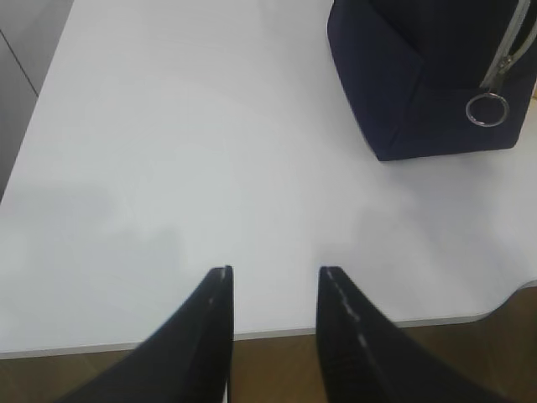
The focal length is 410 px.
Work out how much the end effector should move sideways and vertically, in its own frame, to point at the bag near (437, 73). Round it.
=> Right: 13 cm, up: 4 cm
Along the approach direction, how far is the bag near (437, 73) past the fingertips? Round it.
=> 23 cm
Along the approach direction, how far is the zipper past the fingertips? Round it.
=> 23 cm
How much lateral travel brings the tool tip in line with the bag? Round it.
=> Right: 13 cm
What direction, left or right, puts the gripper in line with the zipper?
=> Right
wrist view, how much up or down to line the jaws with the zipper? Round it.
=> Up: 5 cm
